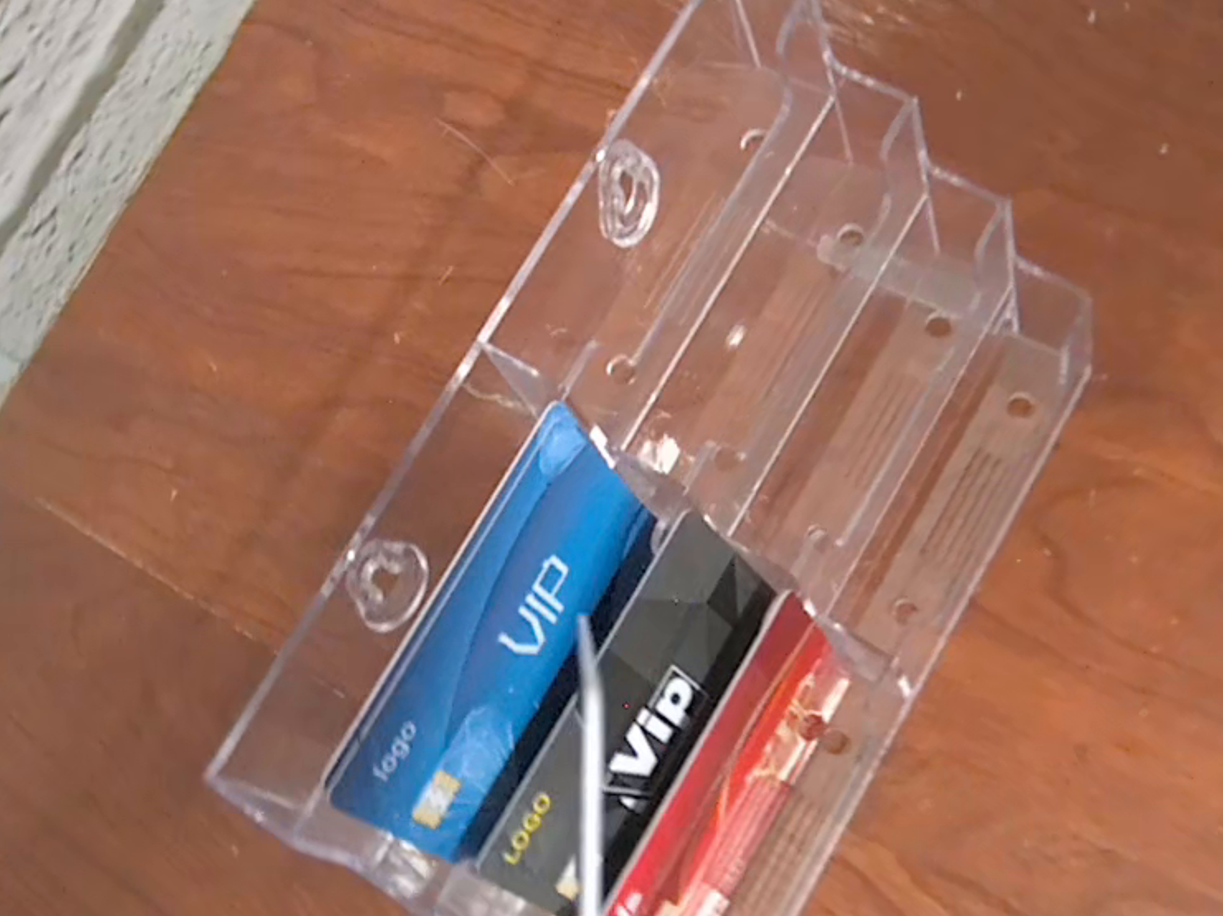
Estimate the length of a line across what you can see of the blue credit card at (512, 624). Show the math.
Actual size: about 8.7 cm
Edges: (390, 832), (608, 462)
Size in the image = sqrt((608 - 390)^2 + (832 - 462)^2) = 429 px
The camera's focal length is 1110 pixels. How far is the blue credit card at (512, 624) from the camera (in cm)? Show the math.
Depth = focal length * actual size / size in the image = 1110 * 8.7 / 429 = 22.5 cm
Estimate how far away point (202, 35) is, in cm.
43.3
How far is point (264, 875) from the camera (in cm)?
32.3
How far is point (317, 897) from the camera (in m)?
0.32
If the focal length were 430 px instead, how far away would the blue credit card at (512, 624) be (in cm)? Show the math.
Depth = focal length * actual size / size in the image = 430 * 8.7 / 429 = 8.7 cm
